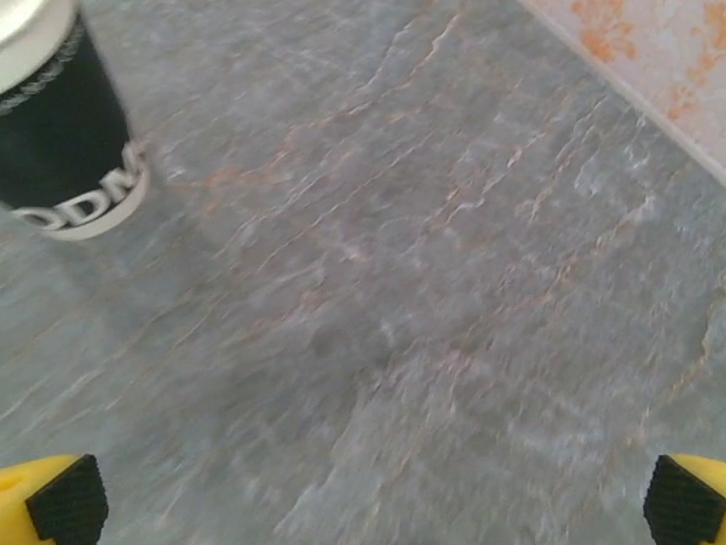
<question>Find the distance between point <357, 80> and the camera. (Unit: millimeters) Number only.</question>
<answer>304</answer>
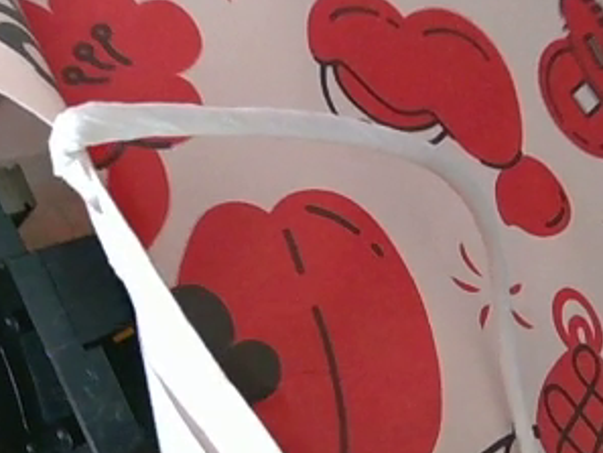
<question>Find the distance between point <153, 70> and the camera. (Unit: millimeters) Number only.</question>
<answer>149</answer>
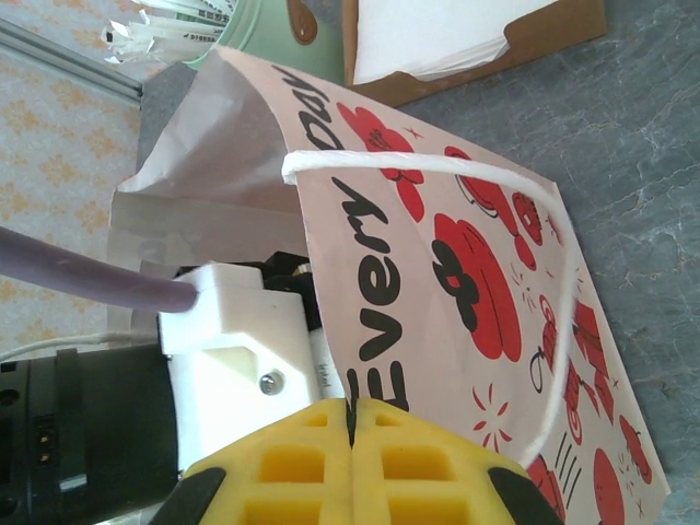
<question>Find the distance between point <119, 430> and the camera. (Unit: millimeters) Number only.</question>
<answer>131</answer>
